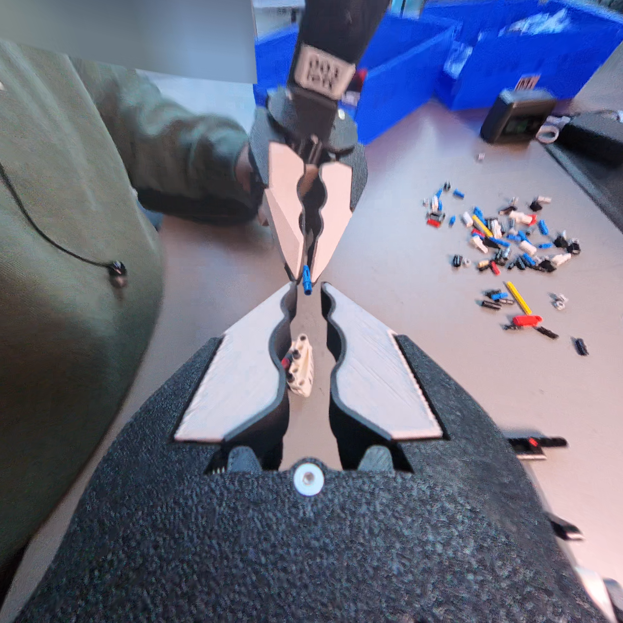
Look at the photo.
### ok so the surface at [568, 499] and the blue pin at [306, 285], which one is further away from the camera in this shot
surface at [568, 499]

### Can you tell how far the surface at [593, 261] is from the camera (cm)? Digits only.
29.8

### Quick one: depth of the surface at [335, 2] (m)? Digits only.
0.147

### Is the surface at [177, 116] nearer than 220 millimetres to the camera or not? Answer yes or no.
No.

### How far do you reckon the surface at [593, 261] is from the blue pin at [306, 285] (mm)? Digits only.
355

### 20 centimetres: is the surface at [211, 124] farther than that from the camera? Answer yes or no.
Yes.

